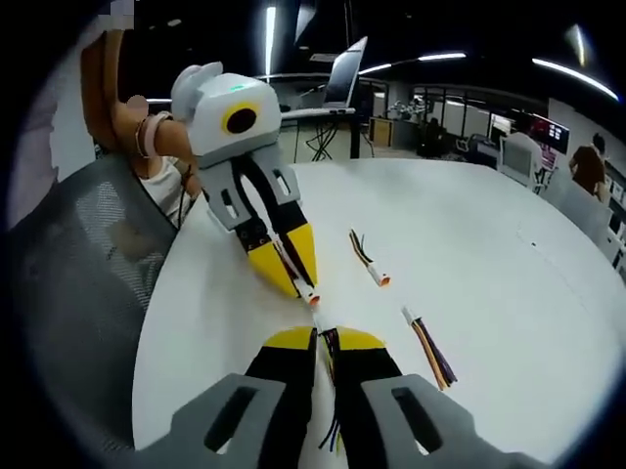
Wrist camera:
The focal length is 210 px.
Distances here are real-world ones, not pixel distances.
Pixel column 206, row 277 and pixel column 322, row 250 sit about 14cm from each other.
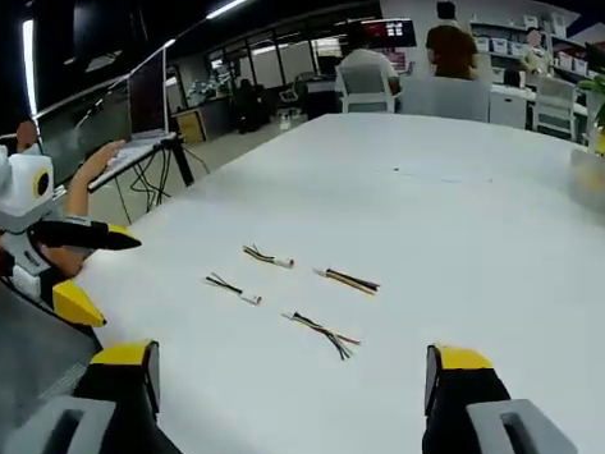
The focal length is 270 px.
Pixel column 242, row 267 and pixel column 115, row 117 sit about 550cm from each other.
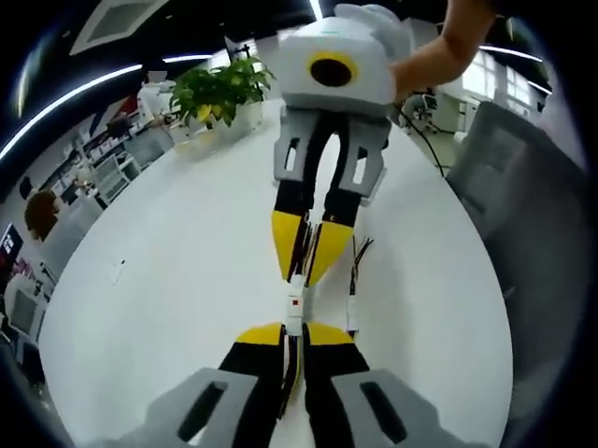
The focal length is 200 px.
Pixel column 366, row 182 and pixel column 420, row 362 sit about 15cm from each other.
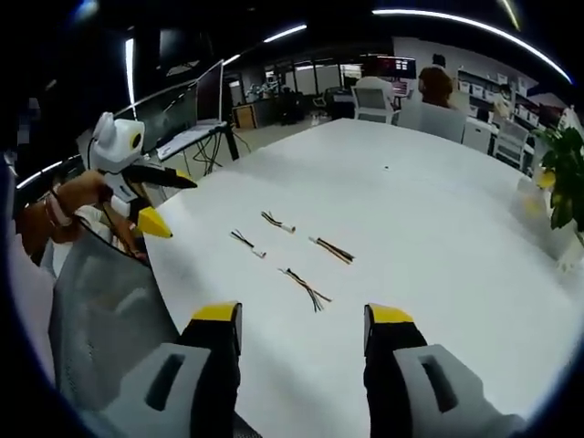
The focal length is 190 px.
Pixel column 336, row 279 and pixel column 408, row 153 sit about 55cm from each other.
